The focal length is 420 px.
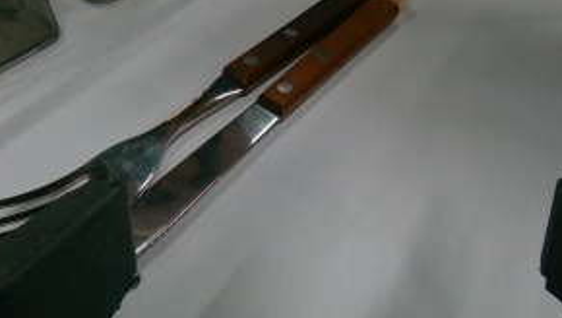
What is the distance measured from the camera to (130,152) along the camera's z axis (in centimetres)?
14.9

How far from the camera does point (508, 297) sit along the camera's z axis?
12.8 cm

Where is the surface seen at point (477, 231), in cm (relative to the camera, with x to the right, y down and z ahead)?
(6.8, 2.5, 14.2)

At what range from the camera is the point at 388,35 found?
0.208 meters

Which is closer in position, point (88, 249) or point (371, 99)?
point (88, 249)

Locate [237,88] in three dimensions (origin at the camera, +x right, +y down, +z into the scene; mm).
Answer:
(-17, -28, 170)

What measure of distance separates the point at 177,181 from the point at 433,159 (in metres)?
0.095

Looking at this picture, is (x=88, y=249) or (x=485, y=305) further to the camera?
(x=485, y=305)

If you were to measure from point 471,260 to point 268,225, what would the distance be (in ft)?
0.222

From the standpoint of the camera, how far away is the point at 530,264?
135mm

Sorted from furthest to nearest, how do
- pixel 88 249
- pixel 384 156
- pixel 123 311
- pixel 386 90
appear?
pixel 386 90 > pixel 384 156 > pixel 123 311 > pixel 88 249

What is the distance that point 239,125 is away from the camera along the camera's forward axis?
0.521ft

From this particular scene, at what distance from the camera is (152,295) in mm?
121

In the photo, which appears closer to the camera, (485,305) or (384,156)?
(485,305)

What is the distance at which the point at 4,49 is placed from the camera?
0.562 ft

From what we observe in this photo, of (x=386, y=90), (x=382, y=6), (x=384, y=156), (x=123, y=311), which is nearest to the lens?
(x=123, y=311)

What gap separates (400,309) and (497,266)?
0.038 meters

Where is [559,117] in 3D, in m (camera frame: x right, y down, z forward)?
(0.124, -0.019, 0.180)

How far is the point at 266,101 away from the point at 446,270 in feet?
0.290

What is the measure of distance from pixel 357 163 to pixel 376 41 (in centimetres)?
7.8

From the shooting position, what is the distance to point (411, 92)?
7.21 inches

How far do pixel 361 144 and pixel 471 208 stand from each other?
46mm

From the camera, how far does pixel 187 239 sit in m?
0.132
